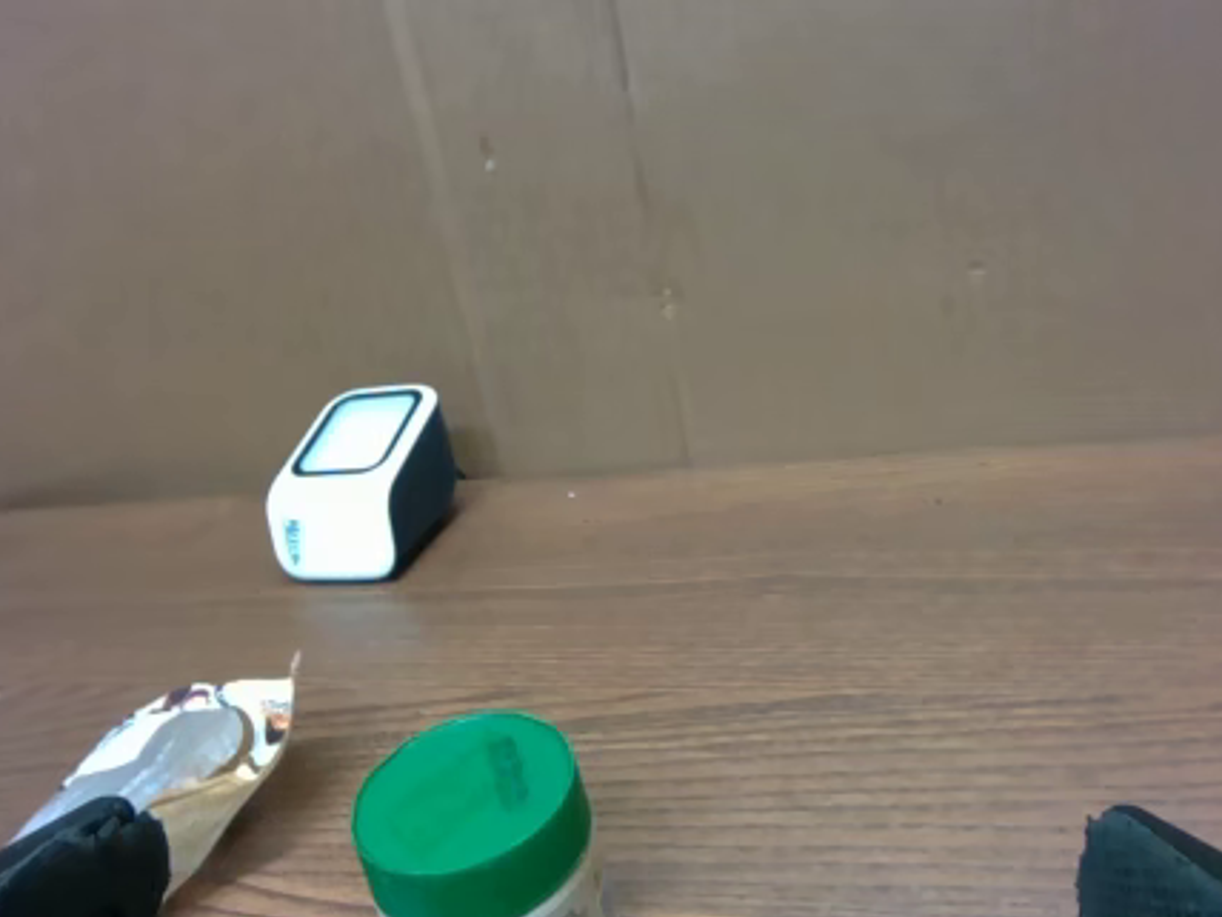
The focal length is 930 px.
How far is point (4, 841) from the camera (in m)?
0.412
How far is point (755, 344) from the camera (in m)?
0.608
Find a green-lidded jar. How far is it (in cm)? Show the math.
Pixel: (472, 809)
Edges: (377, 908), (596, 854)
Size in the image = sqrt((596 - 377)^2 + (908 - 854)^2) = 226 px
Actual size ≈ 6.1 cm
Distance from the camera = focal length * actual size / size in the image = 930 * 6.1 / 226 = 25.1 cm
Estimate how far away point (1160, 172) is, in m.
0.505
